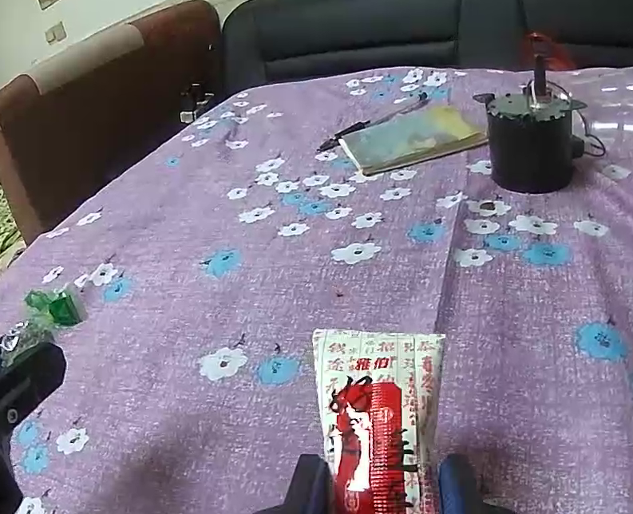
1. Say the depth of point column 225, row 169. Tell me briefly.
The depth of point column 225, row 169 is 455 mm.
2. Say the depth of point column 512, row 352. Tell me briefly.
The depth of point column 512, row 352 is 192 mm.
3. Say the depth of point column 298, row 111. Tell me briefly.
The depth of point column 298, row 111 is 544 mm.
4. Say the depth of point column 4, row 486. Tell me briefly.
The depth of point column 4, row 486 is 103 mm.
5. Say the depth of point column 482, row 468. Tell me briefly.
The depth of point column 482, row 468 is 152 mm.
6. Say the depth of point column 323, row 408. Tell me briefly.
The depth of point column 323, row 408 is 123 mm.
